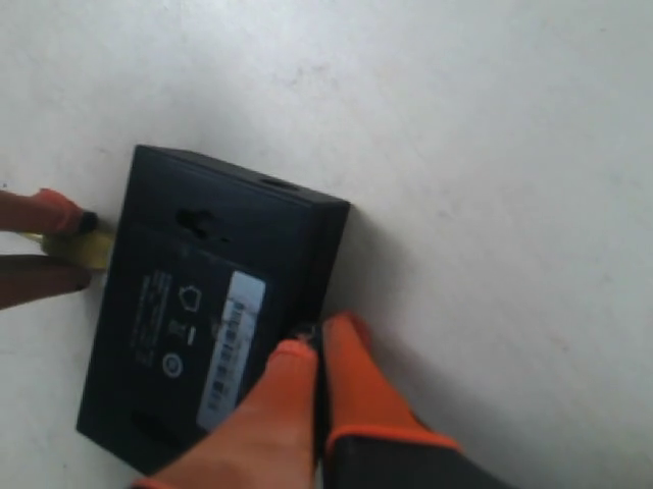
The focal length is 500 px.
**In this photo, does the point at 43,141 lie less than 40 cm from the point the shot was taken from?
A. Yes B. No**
A.

